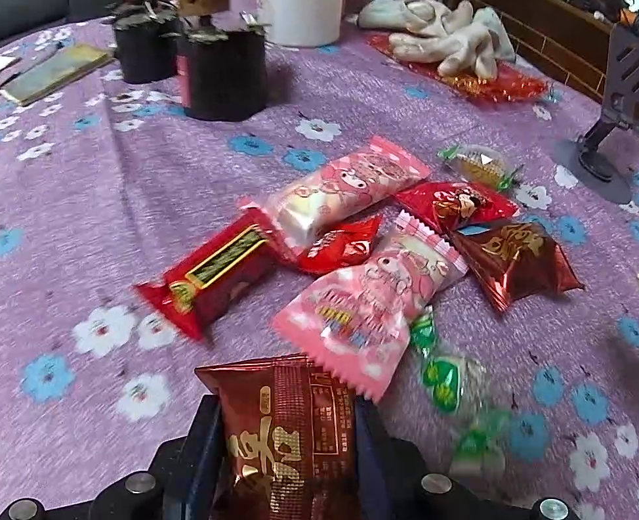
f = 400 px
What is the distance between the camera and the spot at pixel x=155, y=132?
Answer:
about 22.8cm
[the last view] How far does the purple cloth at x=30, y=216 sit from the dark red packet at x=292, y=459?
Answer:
about 18.9cm
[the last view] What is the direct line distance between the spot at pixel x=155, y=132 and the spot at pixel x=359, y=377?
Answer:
about 19.8cm
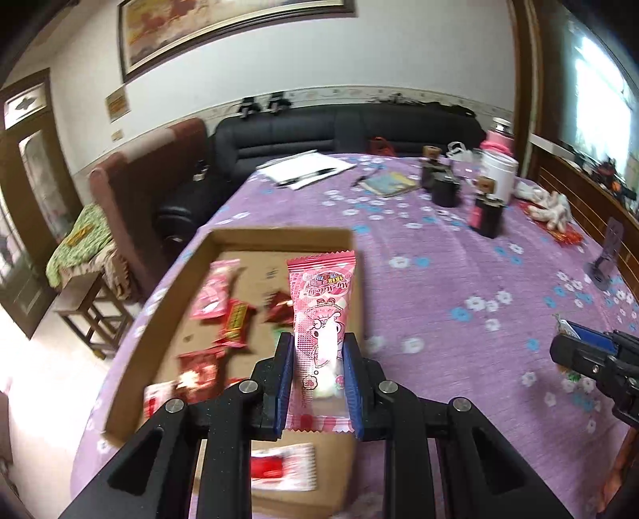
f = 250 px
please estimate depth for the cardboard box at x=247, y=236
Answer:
about 32.7cm
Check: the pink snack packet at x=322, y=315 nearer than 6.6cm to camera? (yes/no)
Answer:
no
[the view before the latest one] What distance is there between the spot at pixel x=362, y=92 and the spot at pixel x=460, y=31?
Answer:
about 16.1cm
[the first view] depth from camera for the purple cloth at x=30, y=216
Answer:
about 17.8cm
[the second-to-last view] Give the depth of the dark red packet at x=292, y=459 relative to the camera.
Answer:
about 9.4cm
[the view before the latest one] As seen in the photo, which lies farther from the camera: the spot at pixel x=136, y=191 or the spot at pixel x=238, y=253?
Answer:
the spot at pixel x=136, y=191
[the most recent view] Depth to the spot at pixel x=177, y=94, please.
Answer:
about 127.5cm
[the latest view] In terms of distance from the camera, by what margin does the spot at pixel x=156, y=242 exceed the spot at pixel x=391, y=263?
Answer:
about 86.5cm
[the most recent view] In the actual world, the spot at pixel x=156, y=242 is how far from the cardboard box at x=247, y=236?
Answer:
about 117.5cm
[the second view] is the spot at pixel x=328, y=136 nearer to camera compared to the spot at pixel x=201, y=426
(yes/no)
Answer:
no
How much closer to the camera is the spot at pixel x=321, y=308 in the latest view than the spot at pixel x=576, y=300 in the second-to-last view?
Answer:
5.7cm
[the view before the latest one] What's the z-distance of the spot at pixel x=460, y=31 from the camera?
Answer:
about 33.0cm
